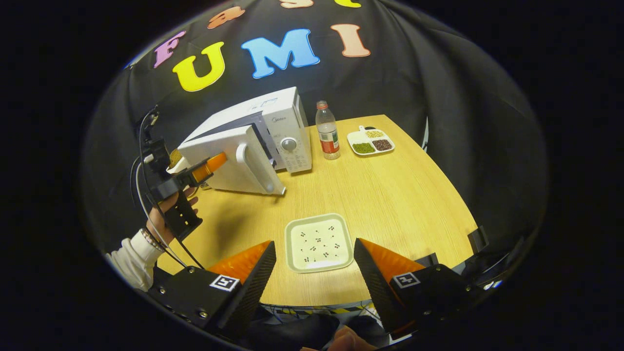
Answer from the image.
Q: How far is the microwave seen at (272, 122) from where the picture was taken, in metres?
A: 0.356 metres
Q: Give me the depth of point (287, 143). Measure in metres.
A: 0.402 metres
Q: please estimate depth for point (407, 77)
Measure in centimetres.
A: 54.0 centimetres
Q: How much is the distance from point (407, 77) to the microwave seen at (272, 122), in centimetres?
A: 77.8 centimetres
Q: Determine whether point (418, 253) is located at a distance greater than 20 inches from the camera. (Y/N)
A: N
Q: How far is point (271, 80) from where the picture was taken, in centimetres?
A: 60.1 centimetres
